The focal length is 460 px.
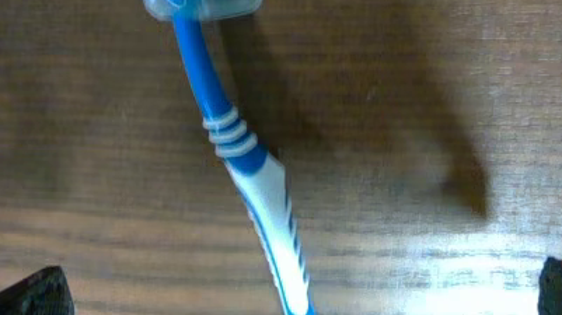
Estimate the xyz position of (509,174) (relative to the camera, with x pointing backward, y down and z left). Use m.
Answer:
(-0.111, 0.004, -0.056)

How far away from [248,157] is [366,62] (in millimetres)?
36

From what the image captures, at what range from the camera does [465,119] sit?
0.109 meters

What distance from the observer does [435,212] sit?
116 mm

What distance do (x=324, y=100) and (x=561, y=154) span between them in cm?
5.9

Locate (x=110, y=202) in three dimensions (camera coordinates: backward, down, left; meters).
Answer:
(-0.122, 0.012, 0.045)

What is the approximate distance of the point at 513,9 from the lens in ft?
0.332

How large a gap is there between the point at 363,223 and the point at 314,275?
0.063 feet

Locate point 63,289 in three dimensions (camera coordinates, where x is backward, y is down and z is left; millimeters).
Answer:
(-90, 25, 42)

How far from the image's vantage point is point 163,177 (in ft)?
0.389

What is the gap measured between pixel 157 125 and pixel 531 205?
9.6 centimetres

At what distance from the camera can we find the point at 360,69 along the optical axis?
4.22 inches

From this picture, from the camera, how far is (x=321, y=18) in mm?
105

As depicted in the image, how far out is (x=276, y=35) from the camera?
0.106m

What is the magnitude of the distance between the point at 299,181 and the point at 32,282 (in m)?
0.061

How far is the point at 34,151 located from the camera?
0.119 m

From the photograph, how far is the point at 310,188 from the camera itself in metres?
0.116

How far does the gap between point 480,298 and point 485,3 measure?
0.075m
